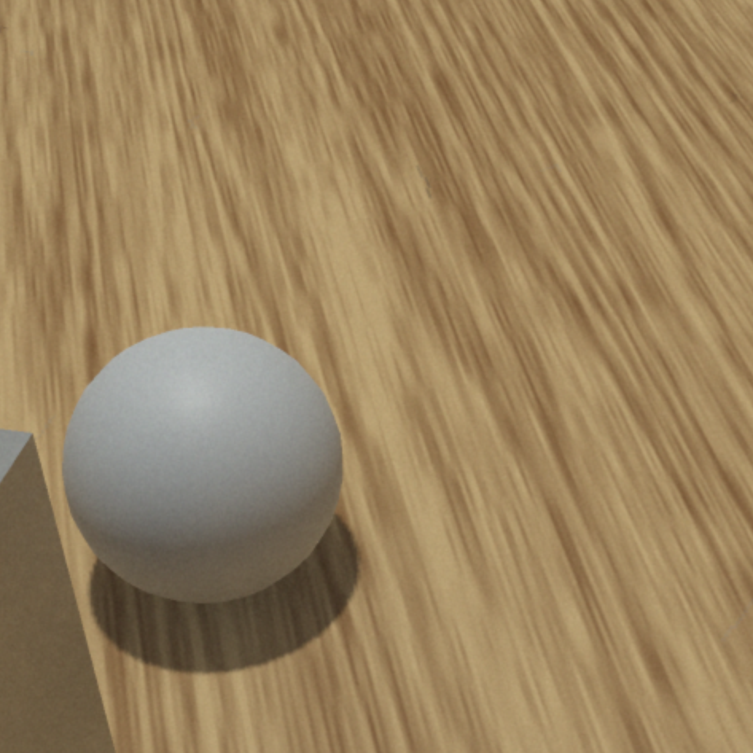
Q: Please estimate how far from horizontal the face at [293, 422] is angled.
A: 50°
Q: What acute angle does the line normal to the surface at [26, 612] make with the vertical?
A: 90°
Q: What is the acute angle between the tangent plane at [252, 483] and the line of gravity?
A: 27°
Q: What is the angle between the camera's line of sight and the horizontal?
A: 38°
